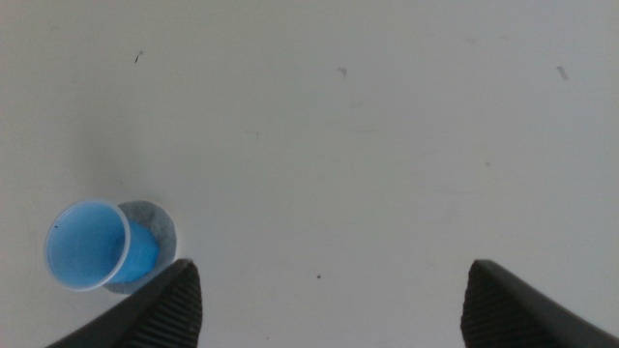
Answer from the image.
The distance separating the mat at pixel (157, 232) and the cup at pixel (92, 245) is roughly 2.3 inches.
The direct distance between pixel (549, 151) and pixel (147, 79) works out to 16.1 inches.
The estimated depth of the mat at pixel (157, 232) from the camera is 16.7 inches.
